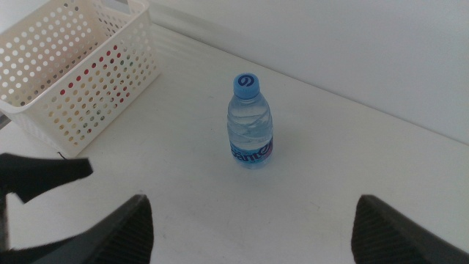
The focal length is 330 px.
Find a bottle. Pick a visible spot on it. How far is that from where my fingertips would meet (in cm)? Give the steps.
Where the fingertips would meet: at (253, 220), depth ~ 11.9 cm
Bottle: at (250, 116), depth ~ 42.2 cm
Forward = object depth - fingertip depth = 42.2 - 11.9 = 30.3 cm
Right of the fingertips ~ 1.3 cm
Down from the fingertips ~ -5.0 cm
Total distance = sqrt(forward**2 + right**2 + down**2) = sqrt(30.3**2 + 1.3**2 + (-5.0)**2) = 30.7 cm
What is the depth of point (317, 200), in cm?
48.4
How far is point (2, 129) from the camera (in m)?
0.598
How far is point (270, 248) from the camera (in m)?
0.448
